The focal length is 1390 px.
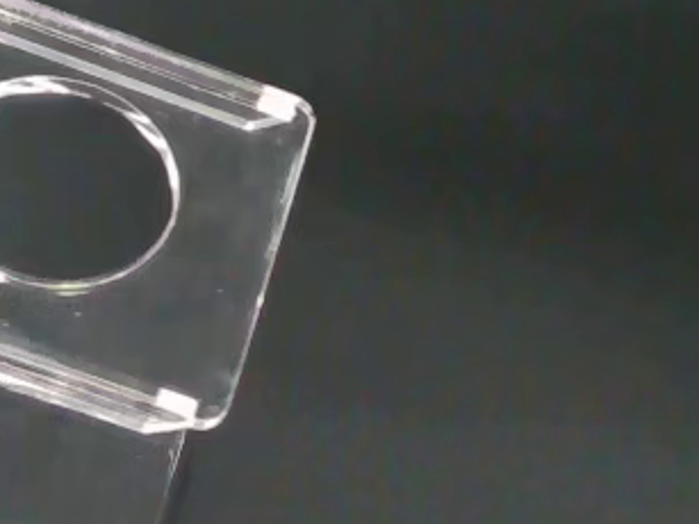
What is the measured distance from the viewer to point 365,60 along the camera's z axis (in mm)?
528

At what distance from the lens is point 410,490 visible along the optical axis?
1.444ft

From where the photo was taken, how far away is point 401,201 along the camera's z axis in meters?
0.498

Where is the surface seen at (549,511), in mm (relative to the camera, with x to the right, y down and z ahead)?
(63, 79, 449)

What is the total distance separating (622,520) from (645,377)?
0.181ft

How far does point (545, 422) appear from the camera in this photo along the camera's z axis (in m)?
0.466

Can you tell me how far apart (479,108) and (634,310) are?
97mm

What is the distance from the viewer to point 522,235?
504mm

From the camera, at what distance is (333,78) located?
520 mm

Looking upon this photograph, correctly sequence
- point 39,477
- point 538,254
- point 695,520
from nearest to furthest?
point 39,477 < point 695,520 < point 538,254

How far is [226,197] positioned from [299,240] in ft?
0.708

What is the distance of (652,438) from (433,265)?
9.2 centimetres

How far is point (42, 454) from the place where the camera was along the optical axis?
0.413m

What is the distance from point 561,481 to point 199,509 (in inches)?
4.69

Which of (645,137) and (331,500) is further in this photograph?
(645,137)

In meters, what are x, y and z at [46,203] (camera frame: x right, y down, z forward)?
(-0.101, -0.019, 0.459)

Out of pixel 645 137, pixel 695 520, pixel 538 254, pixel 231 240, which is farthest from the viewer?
pixel 645 137

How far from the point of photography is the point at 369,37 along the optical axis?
0.535 m

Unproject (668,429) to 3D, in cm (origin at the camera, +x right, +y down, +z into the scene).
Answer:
(10.6, 5.6, 47.7)

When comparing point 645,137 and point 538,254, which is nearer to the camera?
point 538,254

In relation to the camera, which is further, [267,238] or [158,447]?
[158,447]

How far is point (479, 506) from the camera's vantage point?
44.4 cm

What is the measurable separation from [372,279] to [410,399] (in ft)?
0.150
